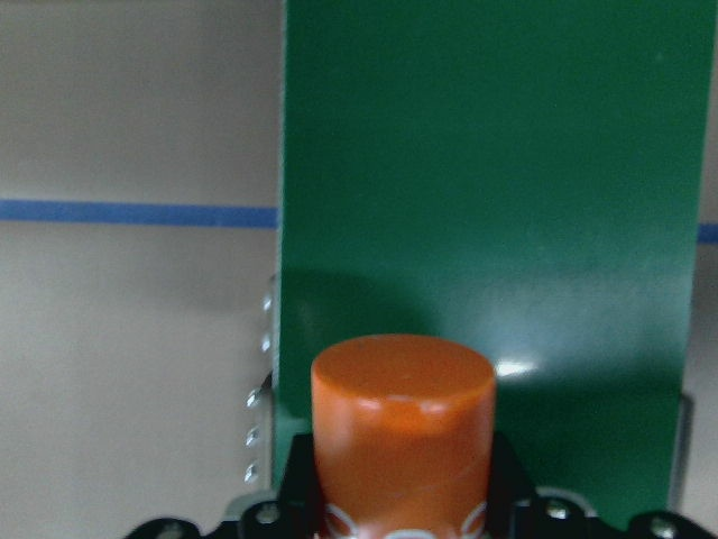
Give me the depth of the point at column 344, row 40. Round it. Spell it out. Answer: Seventeen centimetres
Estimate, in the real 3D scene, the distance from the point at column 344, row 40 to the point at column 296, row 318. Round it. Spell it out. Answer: Ten centimetres
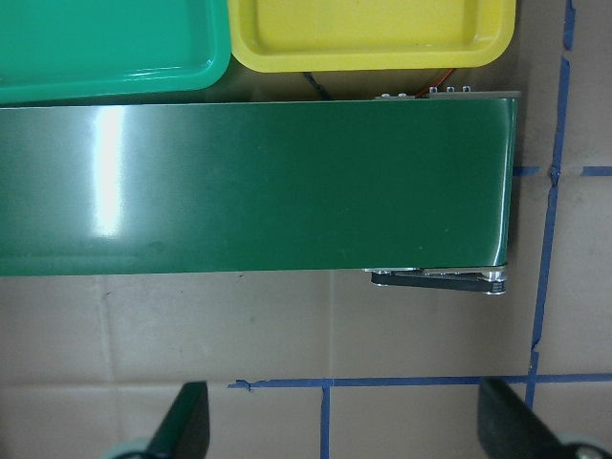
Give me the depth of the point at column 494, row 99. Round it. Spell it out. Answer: Thirty-seven centimetres
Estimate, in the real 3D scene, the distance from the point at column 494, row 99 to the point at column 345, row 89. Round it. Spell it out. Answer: Fourteen centimetres
